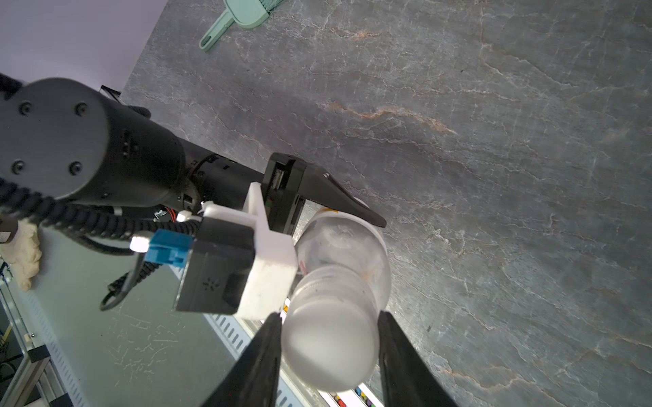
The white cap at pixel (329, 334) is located 9 millimetres from the end effector's fingertips.
